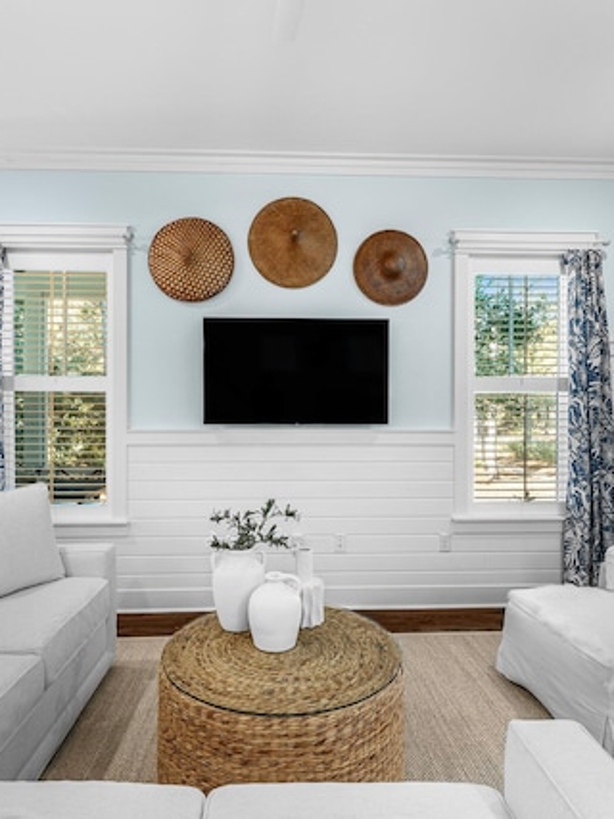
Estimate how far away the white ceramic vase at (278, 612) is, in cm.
191.7
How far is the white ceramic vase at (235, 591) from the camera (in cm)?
207.4
